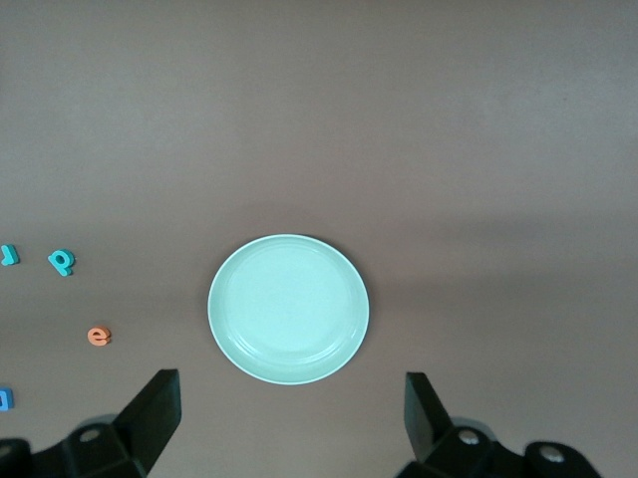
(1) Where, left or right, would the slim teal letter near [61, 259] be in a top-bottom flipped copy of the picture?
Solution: Left.
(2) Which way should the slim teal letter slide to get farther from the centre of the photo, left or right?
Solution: Left.
